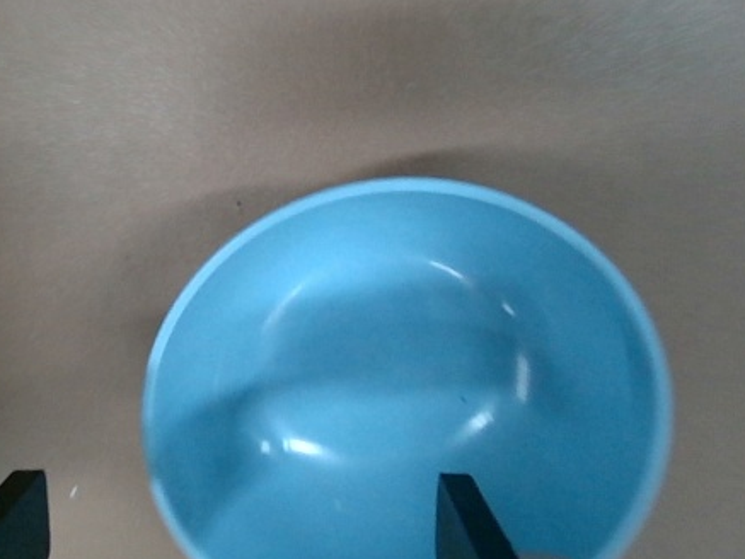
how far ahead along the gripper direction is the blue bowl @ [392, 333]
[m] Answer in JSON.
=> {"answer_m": 0.041}
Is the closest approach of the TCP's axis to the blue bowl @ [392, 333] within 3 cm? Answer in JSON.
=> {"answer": false}
